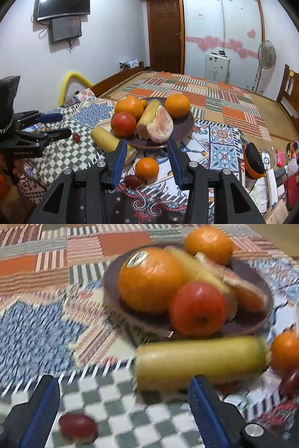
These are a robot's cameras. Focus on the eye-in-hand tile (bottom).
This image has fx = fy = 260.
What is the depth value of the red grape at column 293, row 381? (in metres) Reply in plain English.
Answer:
The scene depth at the red grape at column 293, row 381 is 0.177 m.
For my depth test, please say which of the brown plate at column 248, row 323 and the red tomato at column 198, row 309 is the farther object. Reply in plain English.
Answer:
Of the brown plate at column 248, row 323 and the red tomato at column 198, row 309, the more remote from the camera is the brown plate.
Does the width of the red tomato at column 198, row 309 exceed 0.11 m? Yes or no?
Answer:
no
